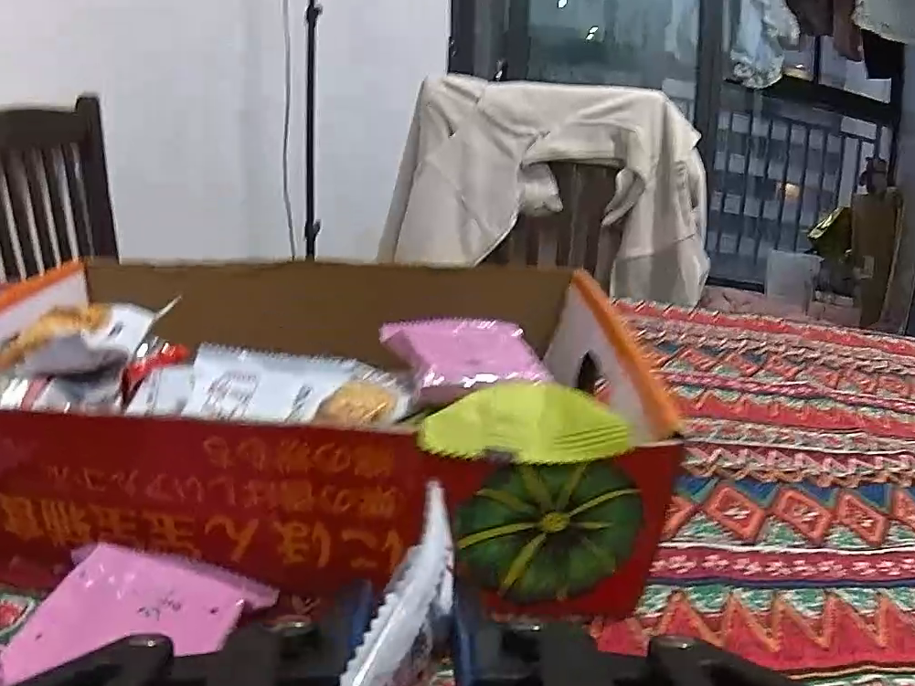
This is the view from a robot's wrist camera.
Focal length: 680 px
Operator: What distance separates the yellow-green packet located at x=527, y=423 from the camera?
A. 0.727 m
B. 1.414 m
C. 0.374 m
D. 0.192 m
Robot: D
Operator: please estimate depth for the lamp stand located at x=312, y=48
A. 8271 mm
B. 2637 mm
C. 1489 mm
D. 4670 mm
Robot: C
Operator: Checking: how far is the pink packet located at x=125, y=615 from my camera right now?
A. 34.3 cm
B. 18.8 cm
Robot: B
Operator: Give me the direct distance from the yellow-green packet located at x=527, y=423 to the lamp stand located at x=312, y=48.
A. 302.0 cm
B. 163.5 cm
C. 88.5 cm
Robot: B
